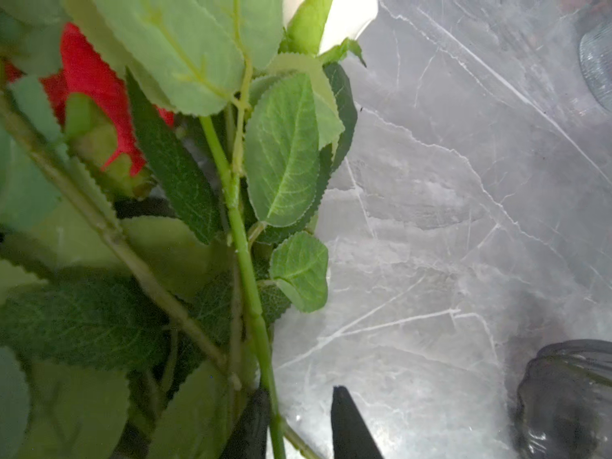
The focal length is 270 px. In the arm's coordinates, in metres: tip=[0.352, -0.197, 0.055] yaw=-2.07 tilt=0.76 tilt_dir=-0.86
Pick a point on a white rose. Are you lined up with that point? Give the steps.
White rose: pixel (338, 24)
Spot straight below the gripper: (272, 381)
Offset right in the image ≈ 0.019 m
Offset up in the image ≈ 0.161 m
Image right, in the arm's axes = (cos(yaw), sin(yaw)) = (cos(-2.07), sin(-2.07)) = (-0.479, -0.878)
Image up, in the arm's axes = (-sin(yaw), cos(yaw)) = (0.878, -0.479)
Move = offset right · image right + offset up · image up = 0.019 · (-0.479, -0.878) + 0.161 · (0.878, -0.479) = (0.132, -0.094) m
Target = tip + move = (0.352, -0.197) + (0.132, -0.094) = (0.484, -0.291) m
Distance to move = √(0.132² + (-0.094)²) = 0.162 m
Lined up (within 0.02 m)? 0.162 ≥ 0.02, so no
